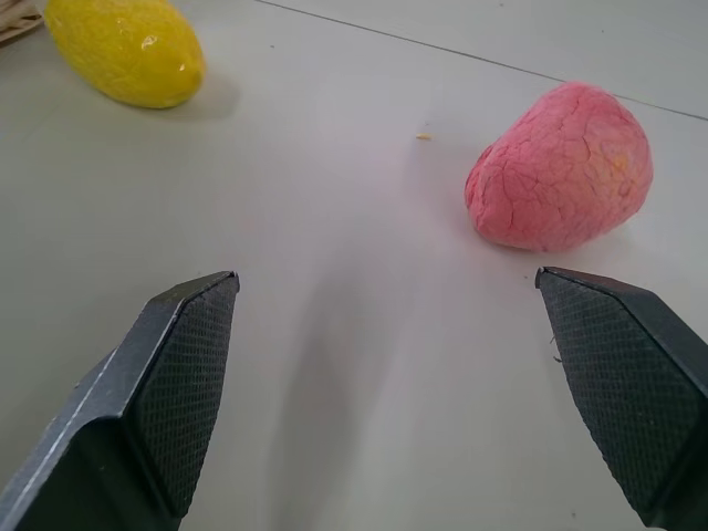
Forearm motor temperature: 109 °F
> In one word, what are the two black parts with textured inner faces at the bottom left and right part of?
Gripper
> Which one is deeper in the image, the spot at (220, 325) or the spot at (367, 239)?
the spot at (367, 239)
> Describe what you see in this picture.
An open gripper is over a pale surface with a glossy yellow fruit-like object and a cracked pink rounded object on it.
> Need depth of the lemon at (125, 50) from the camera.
181 mm
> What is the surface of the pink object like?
It is covered in a network of fine cracks.
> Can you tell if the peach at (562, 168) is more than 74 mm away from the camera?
yes
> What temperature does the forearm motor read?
109 °F
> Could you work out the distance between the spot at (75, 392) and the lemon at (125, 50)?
172 mm
